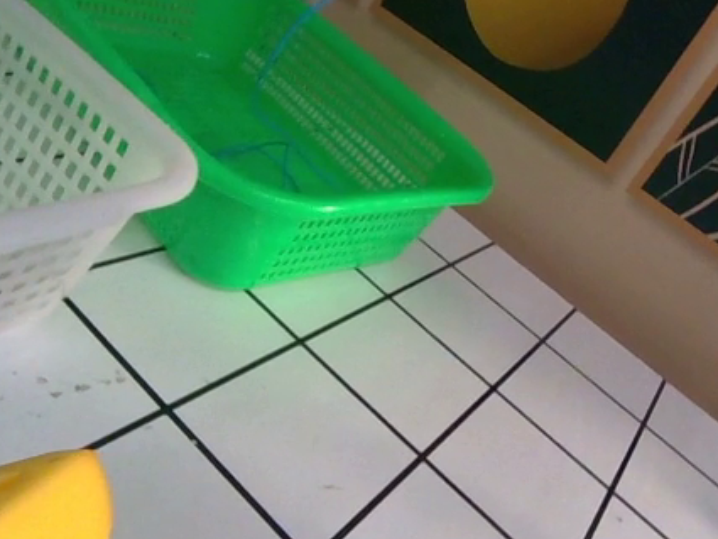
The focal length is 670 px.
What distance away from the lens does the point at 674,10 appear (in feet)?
1.859

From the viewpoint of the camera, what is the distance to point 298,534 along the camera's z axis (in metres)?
0.310

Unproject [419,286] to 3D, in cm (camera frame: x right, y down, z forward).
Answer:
(4.8, 1.3, 52.2)

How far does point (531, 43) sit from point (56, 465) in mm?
649

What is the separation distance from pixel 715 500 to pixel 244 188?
15.75 inches

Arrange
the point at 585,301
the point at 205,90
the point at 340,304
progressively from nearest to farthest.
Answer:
1. the point at 340,304
2. the point at 205,90
3. the point at 585,301

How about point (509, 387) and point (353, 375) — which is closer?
point (353, 375)

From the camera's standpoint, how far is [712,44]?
1.821 feet

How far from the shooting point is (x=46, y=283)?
0.307m

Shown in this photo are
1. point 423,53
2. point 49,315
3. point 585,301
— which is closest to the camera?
point 49,315

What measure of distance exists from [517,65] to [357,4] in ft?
0.686

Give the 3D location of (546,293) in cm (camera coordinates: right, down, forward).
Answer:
(17.4, 2.2, 60.7)

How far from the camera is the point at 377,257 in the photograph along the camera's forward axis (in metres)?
0.501

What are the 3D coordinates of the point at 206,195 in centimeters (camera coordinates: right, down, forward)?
(-7.9, -4.0, 36.1)

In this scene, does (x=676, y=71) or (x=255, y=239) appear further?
(x=676, y=71)

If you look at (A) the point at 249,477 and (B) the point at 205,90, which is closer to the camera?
(A) the point at 249,477

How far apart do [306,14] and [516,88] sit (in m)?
0.222

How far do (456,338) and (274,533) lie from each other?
0.724 feet

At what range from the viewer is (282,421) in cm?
35.9

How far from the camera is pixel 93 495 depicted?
0.315 feet

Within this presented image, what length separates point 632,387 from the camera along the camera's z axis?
1.775 ft

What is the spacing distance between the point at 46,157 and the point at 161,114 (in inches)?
2.33

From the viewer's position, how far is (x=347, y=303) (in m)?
0.463
